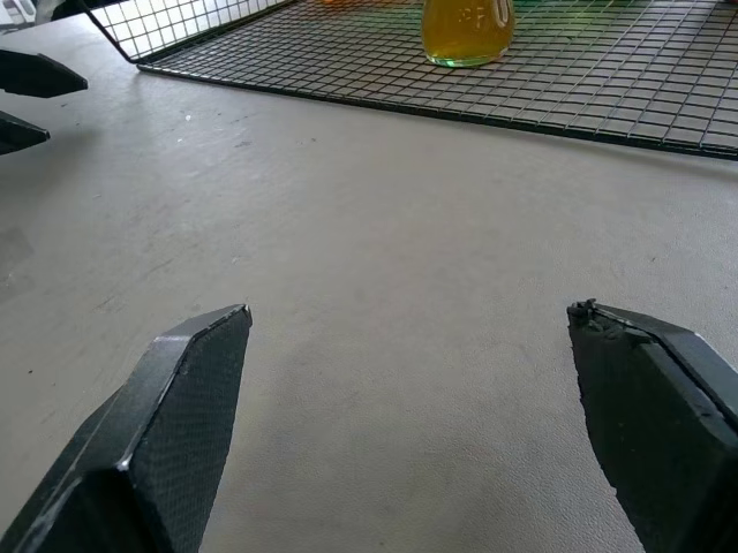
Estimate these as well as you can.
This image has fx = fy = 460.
In this image, the spot at pixel <241, 89> is behind the spot at pixel <577, 142> by roughly 111 mm.
In this image, the spot at pixel <543, 91> is behind the spot at pixel <278, 194> by roughly 33 mm.
In this image, the spot at pixel <715, 205> is behind the spot at pixel <437, 345> by roughly 24 mm.
The camera depth at the spot at pixel <43, 327> is 159 mm.
Between the spot at pixel <278, 194> and the spot at pixel <543, 91>, the distance is 147 mm.
